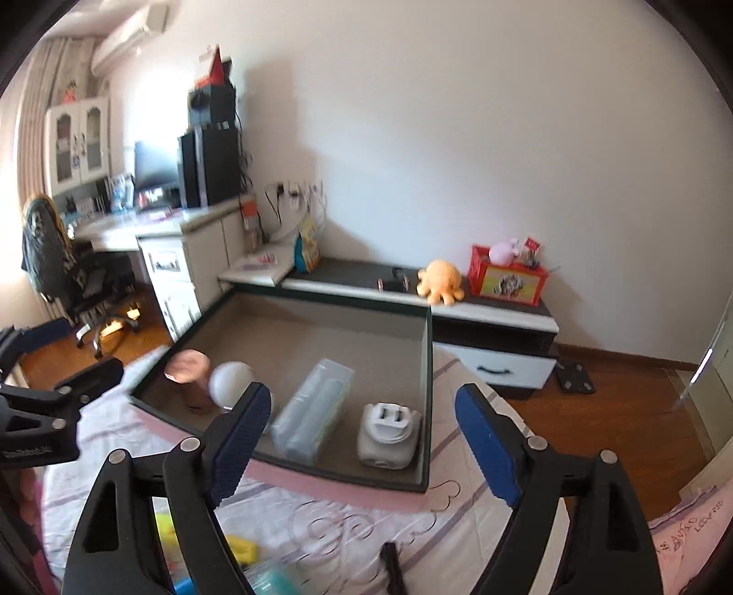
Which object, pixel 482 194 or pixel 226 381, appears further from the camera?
pixel 482 194

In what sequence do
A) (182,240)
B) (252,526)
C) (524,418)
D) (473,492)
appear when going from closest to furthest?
1. (252,526)
2. (473,492)
3. (182,240)
4. (524,418)

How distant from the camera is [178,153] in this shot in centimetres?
86.9

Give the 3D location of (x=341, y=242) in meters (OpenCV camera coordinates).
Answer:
(-0.095, -0.346, 1.345)

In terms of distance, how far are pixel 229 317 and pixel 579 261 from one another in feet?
5.08

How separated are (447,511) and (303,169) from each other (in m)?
1.35

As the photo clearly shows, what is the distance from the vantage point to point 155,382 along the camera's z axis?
230 mm

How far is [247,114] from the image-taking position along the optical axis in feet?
3.48

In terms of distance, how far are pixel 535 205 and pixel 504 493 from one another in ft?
4.52

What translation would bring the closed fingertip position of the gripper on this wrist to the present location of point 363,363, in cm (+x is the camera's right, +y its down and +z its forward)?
(0.1, 2.3, 20.4)

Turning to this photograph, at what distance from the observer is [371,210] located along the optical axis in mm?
1240

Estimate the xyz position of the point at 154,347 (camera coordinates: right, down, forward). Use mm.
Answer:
(-1216, 201, 1322)

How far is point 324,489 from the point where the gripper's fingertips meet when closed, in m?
0.11

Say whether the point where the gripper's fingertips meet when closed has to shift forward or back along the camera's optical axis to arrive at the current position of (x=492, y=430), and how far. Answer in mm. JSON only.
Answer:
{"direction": "back", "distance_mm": 54}

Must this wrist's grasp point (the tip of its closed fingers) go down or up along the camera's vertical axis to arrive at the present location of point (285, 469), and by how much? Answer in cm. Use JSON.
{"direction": "down", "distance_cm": 7.4}

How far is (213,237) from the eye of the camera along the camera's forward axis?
3.440 ft

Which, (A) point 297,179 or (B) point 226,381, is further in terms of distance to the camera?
(A) point 297,179

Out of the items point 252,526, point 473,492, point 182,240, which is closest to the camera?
point 252,526

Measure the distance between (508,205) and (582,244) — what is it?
0.48 meters

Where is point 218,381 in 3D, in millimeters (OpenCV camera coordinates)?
(-122, 59, 214)

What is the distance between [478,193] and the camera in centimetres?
110.1

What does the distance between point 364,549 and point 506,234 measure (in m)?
1.33

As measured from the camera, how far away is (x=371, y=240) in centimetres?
131.6

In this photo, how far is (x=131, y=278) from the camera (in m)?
1.32

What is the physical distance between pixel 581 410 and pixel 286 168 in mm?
1900

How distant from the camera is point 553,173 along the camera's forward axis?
0.96 m

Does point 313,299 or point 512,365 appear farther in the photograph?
point 512,365
